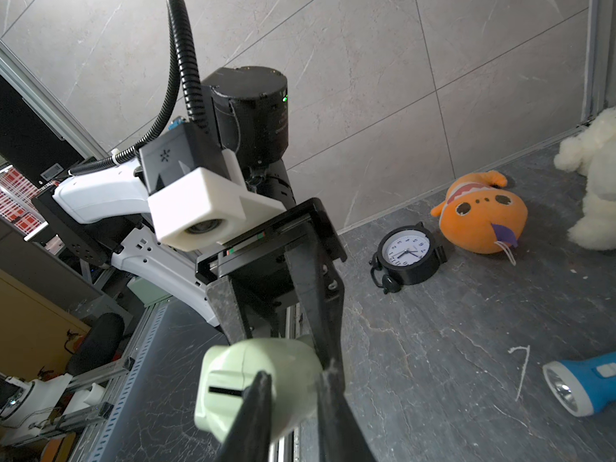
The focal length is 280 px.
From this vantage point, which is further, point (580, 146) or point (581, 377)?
point (580, 146)

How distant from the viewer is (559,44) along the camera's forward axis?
1.760 feet

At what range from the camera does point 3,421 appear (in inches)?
26.80

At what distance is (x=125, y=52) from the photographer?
1.720 feet

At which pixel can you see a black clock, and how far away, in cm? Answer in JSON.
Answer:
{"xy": [407, 252], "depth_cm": 51.8}

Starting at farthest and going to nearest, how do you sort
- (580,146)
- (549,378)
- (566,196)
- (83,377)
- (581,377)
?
(83,377) → (566,196) → (580,146) → (549,378) → (581,377)

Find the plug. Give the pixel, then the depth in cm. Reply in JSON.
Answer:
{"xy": [225, 389], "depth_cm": 10.3}

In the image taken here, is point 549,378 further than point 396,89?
No

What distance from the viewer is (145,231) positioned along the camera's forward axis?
426 mm

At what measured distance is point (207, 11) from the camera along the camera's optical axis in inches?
19.51

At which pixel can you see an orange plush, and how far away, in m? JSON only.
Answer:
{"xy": [482, 218], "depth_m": 0.424}

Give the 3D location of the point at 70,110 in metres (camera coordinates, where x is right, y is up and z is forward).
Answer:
(-0.523, 0.248, 0.585)

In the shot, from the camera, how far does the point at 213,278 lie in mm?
194

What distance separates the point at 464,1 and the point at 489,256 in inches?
16.72

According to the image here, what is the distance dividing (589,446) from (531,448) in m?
0.048

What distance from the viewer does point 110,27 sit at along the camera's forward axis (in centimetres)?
50.1

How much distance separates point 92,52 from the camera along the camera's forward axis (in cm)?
52.3

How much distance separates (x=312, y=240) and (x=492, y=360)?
1.150 ft

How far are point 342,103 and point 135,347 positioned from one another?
0.837 metres

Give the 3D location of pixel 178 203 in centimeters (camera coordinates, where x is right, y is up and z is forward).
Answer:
(-5.3, 1.1, 11.2)
